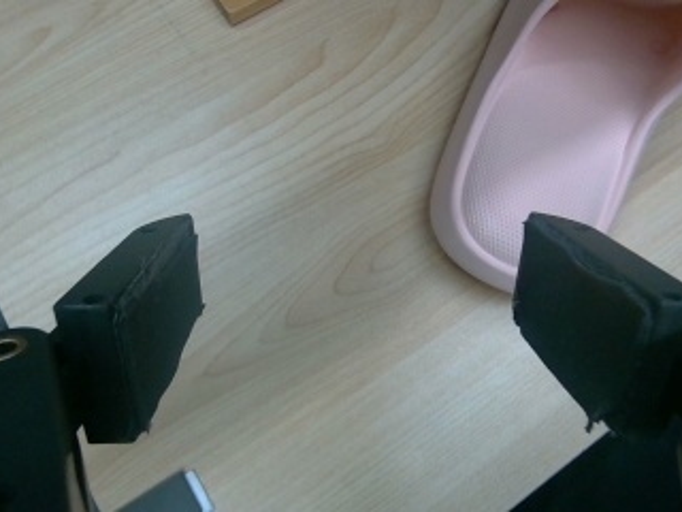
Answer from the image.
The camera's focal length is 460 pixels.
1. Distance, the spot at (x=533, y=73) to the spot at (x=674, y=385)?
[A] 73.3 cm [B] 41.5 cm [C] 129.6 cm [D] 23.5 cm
[D]
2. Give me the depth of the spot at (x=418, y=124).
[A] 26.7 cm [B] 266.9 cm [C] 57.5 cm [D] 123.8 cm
[A]
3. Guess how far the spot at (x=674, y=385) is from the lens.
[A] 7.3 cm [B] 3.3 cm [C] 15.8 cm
[A]
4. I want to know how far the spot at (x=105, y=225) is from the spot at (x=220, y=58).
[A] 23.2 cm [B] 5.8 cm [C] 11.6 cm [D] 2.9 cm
[C]
